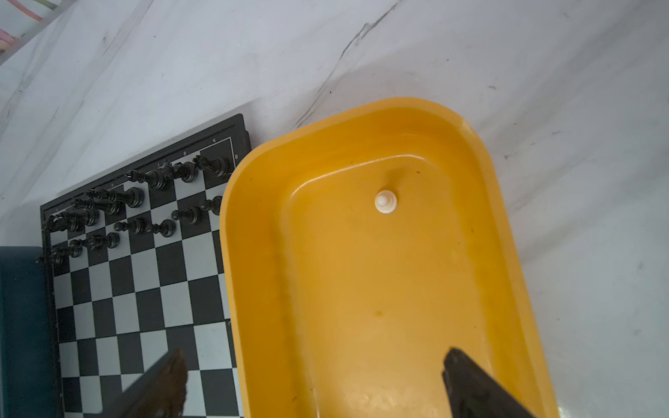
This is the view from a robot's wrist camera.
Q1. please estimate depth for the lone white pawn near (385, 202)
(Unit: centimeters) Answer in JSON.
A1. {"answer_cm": 20.2}

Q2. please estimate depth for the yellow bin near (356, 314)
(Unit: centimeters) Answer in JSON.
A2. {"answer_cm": 22.0}

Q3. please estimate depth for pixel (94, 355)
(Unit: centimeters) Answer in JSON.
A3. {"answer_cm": 29.2}

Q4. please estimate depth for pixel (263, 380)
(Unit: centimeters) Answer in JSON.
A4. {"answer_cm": 19.2}

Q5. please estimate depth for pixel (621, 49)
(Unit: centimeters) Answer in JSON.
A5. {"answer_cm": 17.9}

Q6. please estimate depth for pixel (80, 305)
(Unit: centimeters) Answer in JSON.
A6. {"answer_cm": 30.3}

